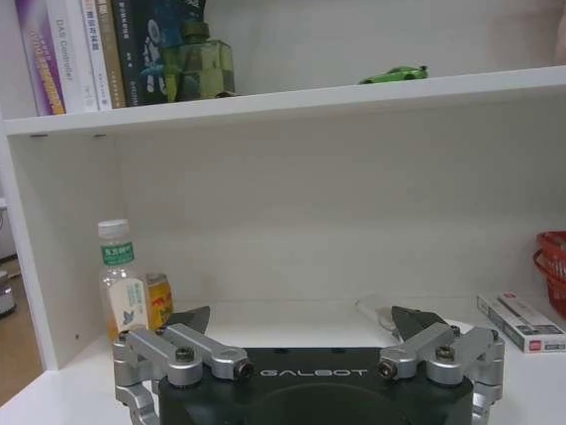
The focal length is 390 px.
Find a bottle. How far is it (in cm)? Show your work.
Position in the image: (123, 288)
Endpoints: (100, 282), (138, 276)
Span in pixels = √((138 - 100)² + (282 - 276)²) = 38 px
Physical span ≈ 5.1 cm
Distance = focal length · physical span / span in pixels = 390 · 5.1 / 38 = 52.3 cm
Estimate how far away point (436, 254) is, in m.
0.669
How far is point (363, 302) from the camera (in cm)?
66.4
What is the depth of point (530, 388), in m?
0.435
